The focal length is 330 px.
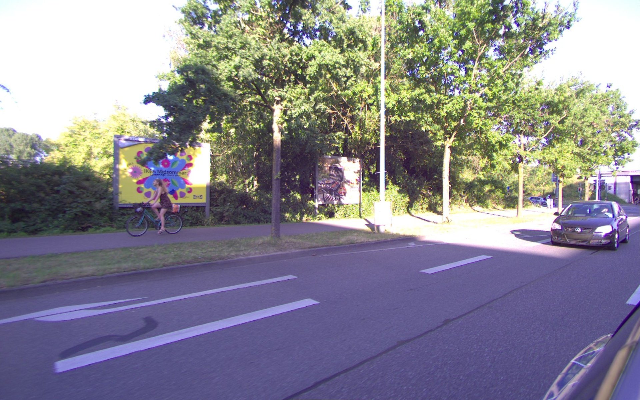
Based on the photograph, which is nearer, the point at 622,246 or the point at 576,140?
the point at 622,246

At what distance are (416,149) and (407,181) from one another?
2.22m

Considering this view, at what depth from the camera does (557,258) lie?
8147 millimetres

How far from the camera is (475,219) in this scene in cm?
1914

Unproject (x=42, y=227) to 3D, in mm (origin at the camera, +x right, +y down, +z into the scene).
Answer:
(-9140, 1024, 11087)

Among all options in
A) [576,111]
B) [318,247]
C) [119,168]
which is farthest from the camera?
[576,111]

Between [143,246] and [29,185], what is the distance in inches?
272

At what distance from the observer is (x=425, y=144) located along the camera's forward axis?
20.9m

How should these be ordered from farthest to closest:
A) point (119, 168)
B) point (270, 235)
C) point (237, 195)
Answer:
1. point (237, 195)
2. point (119, 168)
3. point (270, 235)

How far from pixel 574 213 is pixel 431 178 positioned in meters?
17.8

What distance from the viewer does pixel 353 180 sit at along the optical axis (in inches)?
839

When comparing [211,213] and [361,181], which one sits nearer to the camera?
[211,213]

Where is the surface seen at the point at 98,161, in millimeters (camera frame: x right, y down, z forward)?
(-12569, -1916, 19104)

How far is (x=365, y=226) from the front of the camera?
14.2 meters

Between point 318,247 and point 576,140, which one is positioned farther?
point 576,140

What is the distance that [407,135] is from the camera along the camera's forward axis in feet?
78.8

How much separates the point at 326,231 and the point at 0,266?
8.99m

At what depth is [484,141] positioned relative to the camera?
1821cm

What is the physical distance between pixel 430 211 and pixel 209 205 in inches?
634

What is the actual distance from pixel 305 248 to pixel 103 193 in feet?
32.9

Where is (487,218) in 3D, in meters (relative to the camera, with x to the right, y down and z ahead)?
(10.29, 1.30, 19.84)

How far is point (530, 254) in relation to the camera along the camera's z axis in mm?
8544

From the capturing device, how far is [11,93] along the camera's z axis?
1057 cm
